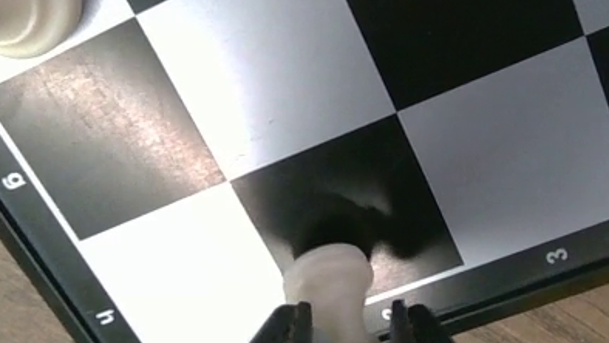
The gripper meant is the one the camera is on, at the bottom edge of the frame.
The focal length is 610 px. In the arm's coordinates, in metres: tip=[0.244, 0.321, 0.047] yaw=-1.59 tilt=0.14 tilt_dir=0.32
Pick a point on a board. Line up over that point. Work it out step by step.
Board: at (500, 5)
Where the gripper would land: (350, 339)
Error right in the image ~ 0.022 m
Error up in the image ~ 0.050 m
Image right, in the arm's axes = (cos(yaw), sin(yaw)) = (cos(-1.59), sin(-1.59)) = (-0.019, -1.000)
Image up, in the arm's axes = (-sin(yaw), cos(yaw)) = (1.000, -0.019)
Move = error right * image right + error up * image up = 0.022 * (-0.019, -1.000) + 0.050 * (1.000, -0.019) = (0.050, -0.023) m
Target = tip + move = (0.244, 0.321) + (0.050, -0.023) = (0.294, 0.298) m
Length of the move = sqrt(0.050**2 + (-0.023)**2) = 0.055 m
Lined up before moving (within 0.02 m)? 0.055 >= 0.02, so no
